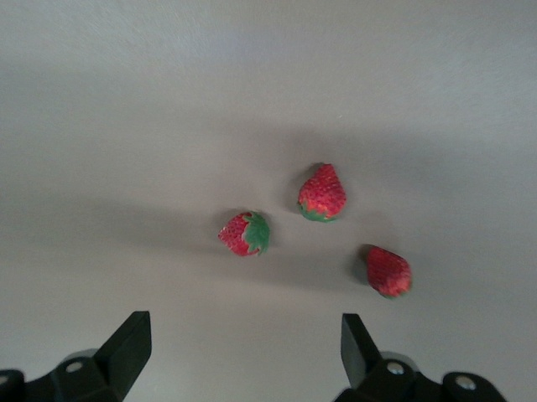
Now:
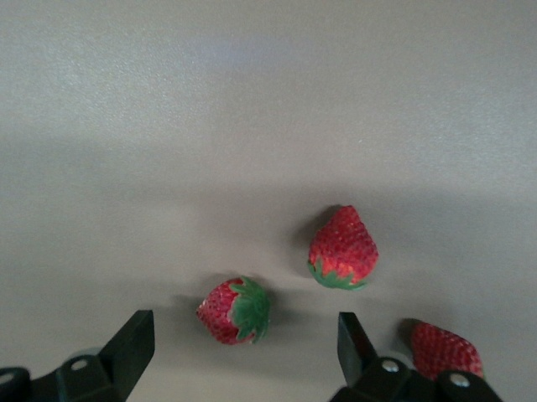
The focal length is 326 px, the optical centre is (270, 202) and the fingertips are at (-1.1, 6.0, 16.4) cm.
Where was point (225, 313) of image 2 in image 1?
[240, 235]
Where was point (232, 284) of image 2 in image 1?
[244, 216]
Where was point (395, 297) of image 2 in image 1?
[357, 229]
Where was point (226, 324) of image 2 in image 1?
[241, 242]
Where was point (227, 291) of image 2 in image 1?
[241, 221]
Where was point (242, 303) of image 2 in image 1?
[252, 229]
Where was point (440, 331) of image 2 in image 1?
[386, 252]
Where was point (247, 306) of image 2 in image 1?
[255, 231]
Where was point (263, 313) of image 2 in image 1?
[265, 236]
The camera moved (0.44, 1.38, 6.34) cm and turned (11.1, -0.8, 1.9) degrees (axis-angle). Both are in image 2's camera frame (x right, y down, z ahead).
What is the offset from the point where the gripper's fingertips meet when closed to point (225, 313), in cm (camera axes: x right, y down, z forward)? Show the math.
Same point in image 1: (240, 235)
Lens distortion: small
With the camera's turn undone = (240, 235) rotated by (-11.1, 0.8, -1.9) degrees = (246, 302)
Disparity in x = 246 - 225 = 21 px
Pixels from centre = 246 - 270 = -24 px
Depth = (focal length * move right - pixels from centre * move ahead) / disparity = (326 * 0.44 - (-24) * 6.34) / 21 = (143.44 - (-152.16)) / 21 = 295.6 / 21 = 14.1 cm
Right of the camera = (x - centre x) * depth / focal length = (225 - 270) * 14.1 / 326 = -1.9 cm
Down from the camera = (y - centre y) * depth / focal length = (313 - 202) * 14.1 / 326 = 4.8 cm
From the fingertips = (right, down, depth) - fingertips = (-1.9, 4.8, 14.1) - (-1.1, 6.0, 16.4) = (-0.8, -1.2, -2.3) cm
Would the fingertips close on that exact spot? maybe
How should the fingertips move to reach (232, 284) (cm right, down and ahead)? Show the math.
Same point in image 1: (244, 216)
Lens distortion: small
With the camera's turn undone = (244, 216) rotated by (-11.1, 0.8, -1.9) degrees = (249, 281)
Disparity in x = 249 - 232 = 17 px
Pixels from centre = 249 - 270 = -21 px
Depth = (focal length * move right - pixels from centre * move ahead) / disparity = (326 * 0.44 - (-21) * 6.34) / 17 = (143.44 - (-133.14)) / 17 = 276.58 / 17 = 16.3 cm
Right of the camera = (x - centre x) * depth / focal length = (232 - 270) * 16.3 / 326 = -1.9 cm
Down from the camera = (y - centre y) * depth / focal length = (284 - 202) * 16.3 / 326 = 4.1 cm
From the fingertips = (right, down, depth) - fingertips = (-1.9, 4.1, 16.3) - (-1.1, 6.0, 16.4) = (-0.8, -1.9, -0.1) cm
Would the fingertips close on that exact spot? no
